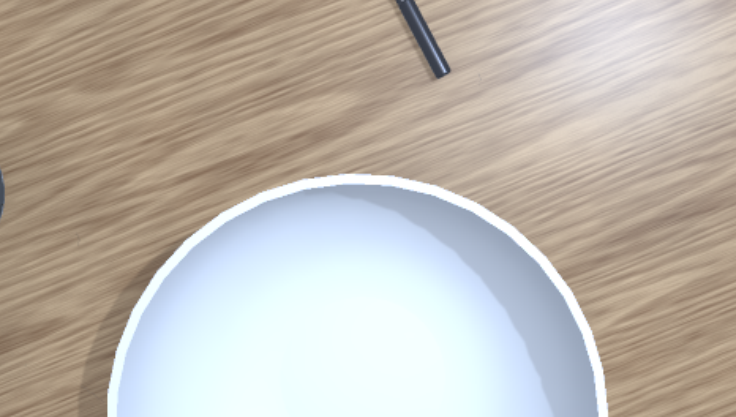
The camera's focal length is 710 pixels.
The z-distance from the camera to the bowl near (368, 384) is 11 inches.
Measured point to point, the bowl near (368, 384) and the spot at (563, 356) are 3 inches apart.
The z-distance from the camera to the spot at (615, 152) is 10 inches.
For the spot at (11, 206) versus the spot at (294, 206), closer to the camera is the spot at (294, 206).
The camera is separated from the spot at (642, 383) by 11 inches.
